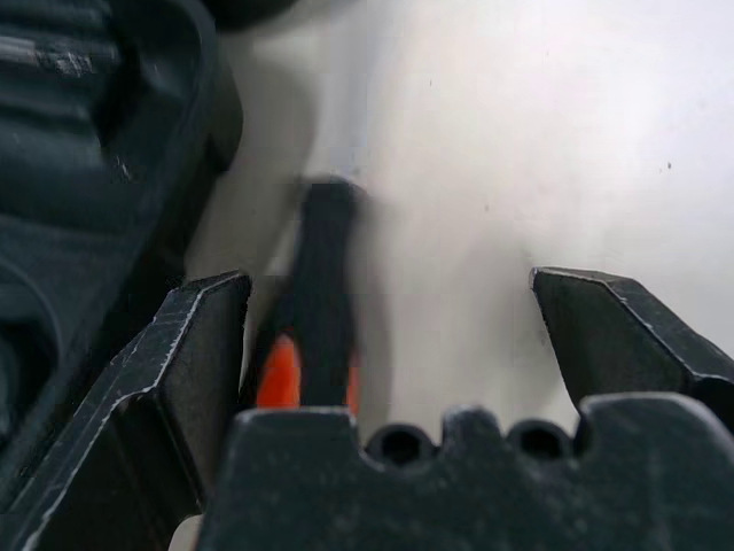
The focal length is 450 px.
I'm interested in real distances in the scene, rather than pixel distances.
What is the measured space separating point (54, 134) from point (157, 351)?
0.09 meters

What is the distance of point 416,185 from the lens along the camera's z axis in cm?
11.6

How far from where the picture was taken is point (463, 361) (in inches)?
4.00

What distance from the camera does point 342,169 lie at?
11.8 centimetres

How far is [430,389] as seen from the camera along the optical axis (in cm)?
10.0

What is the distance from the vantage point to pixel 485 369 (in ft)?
0.33

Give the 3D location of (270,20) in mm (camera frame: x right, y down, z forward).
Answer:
(-27, -74, 133)

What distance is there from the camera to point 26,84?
4.43 inches

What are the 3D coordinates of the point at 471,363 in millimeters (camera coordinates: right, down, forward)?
(24, 20, 101)

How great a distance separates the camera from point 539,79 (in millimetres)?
124

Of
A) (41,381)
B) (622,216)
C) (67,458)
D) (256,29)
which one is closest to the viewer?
(67,458)

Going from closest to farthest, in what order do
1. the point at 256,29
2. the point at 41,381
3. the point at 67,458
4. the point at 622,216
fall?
the point at 67,458, the point at 41,381, the point at 622,216, the point at 256,29

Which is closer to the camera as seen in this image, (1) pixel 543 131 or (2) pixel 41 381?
(2) pixel 41 381

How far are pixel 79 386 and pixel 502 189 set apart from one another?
0.10m

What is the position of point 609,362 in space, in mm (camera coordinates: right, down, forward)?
(41, 15, 75)

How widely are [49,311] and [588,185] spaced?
0.12 meters

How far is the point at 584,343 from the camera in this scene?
83 millimetres

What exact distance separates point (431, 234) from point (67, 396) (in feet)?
0.27

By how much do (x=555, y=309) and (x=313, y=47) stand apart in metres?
0.10

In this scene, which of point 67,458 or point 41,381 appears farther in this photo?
point 41,381

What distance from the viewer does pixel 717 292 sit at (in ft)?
0.34

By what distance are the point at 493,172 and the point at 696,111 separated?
0.187 ft

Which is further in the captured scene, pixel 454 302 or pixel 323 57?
pixel 323 57
